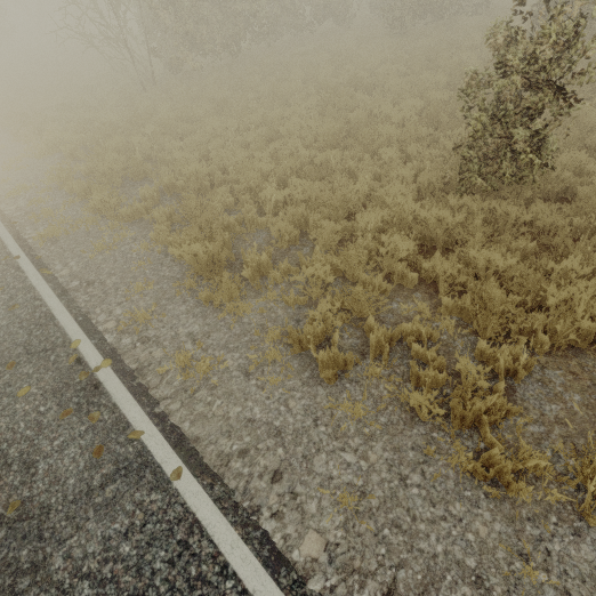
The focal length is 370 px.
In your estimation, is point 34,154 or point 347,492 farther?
point 34,154

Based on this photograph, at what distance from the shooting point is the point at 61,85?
18.3 m

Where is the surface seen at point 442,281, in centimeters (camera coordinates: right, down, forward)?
(195, -24, 494)

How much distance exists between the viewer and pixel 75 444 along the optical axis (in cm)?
389

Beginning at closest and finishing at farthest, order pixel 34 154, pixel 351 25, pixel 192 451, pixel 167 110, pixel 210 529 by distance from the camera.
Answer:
pixel 210 529 < pixel 192 451 < pixel 34 154 < pixel 167 110 < pixel 351 25

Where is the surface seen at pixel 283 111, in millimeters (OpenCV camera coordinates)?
(-440, -5776, 10941)

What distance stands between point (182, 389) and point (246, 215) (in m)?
3.36

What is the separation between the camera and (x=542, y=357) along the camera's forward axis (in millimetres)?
4182

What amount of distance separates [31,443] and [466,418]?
4471 millimetres

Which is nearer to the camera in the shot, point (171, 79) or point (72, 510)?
point (72, 510)

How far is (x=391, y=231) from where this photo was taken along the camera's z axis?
5.37 meters

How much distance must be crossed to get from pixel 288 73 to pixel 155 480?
15101mm

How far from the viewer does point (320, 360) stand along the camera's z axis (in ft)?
13.7

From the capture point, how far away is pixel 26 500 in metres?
3.52

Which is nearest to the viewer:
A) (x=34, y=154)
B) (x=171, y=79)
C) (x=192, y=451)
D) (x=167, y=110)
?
(x=192, y=451)

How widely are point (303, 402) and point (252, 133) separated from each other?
7.87 m

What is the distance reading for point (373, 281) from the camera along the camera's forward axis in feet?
16.7

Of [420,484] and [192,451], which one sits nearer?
[420,484]

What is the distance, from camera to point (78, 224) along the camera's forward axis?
7.72m

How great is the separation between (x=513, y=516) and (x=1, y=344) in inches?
249

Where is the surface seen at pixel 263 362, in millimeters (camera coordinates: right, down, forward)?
(-431, 784, 4566)

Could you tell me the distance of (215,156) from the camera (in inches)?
342

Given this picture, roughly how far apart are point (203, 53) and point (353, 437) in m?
17.7
